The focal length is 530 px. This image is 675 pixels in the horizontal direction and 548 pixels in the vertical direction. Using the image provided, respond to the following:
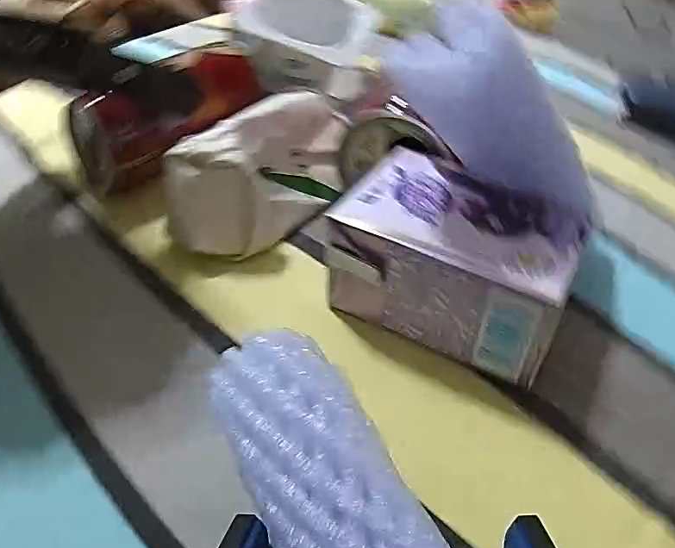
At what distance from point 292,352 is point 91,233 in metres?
0.109

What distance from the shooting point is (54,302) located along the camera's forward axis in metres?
0.160

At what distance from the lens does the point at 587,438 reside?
12.4cm

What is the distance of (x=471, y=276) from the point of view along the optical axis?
0.126 m

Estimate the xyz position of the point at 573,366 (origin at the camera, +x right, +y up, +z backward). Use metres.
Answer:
(0.069, -0.025, -0.143)

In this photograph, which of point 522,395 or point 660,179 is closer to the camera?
point 522,395

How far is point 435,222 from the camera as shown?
0.137 m

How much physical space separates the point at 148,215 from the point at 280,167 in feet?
0.189

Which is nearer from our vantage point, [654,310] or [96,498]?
[96,498]

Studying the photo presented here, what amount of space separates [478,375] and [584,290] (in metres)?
0.058

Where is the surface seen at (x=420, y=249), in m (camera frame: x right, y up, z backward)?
(0.020, 0.006, -0.130)

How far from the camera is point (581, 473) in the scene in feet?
0.382

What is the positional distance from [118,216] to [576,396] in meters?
0.173

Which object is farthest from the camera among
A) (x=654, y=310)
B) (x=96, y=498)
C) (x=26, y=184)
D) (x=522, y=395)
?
(x=26, y=184)

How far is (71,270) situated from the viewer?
6.76 inches

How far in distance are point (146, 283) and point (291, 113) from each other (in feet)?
0.244

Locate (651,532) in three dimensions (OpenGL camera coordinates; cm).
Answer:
(7.8, -6.1, -10.3)

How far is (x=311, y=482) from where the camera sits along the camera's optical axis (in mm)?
103

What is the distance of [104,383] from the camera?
136mm

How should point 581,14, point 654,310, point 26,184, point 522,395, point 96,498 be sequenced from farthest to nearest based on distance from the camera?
point 581,14
point 26,184
point 654,310
point 522,395
point 96,498

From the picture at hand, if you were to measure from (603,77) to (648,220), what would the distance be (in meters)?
0.201

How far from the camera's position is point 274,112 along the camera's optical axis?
0.174 m

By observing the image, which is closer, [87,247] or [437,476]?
[437,476]
